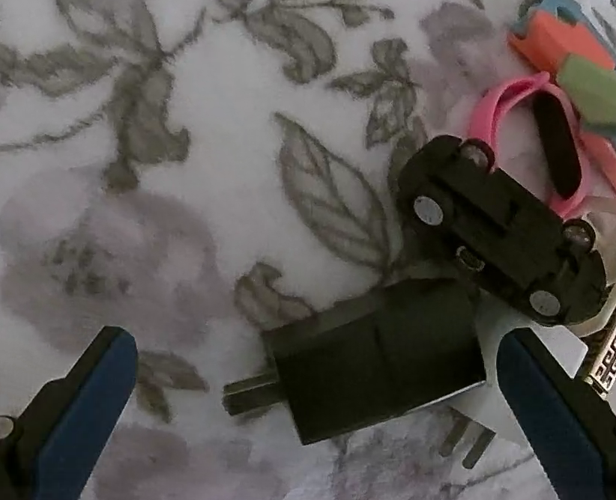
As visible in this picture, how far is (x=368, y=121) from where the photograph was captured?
0.151 metres

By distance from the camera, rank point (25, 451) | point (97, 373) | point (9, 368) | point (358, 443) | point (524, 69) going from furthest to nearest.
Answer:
point (524, 69) > point (358, 443) > point (9, 368) > point (97, 373) > point (25, 451)

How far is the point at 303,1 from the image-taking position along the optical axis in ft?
0.485

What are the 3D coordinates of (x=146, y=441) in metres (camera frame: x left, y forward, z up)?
(0.051, 0.130, -0.061)

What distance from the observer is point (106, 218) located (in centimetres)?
13.1

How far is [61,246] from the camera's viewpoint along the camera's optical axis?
12.7 cm

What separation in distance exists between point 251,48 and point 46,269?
0.098m

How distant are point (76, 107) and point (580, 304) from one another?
168 mm

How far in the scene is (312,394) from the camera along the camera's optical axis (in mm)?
106

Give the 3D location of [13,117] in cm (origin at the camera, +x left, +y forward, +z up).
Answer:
(9.7, 12.5, 4.1)

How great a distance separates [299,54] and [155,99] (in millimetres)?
51

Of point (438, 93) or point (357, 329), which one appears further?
point (438, 93)

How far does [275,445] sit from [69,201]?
0.100 metres

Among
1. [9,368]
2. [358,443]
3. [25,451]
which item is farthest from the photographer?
[358,443]

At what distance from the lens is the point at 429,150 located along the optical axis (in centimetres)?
13.7

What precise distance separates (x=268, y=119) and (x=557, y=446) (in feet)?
0.405

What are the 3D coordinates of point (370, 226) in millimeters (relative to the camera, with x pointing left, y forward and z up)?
(-20, 149, 8)

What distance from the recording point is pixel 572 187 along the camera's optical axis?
0.155 meters

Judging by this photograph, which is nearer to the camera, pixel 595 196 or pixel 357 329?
pixel 357 329

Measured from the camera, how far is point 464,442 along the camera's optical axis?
15.2cm

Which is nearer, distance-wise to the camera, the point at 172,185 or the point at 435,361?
the point at 435,361

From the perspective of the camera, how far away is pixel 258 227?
14.1 centimetres

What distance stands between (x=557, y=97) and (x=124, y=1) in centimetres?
16.5
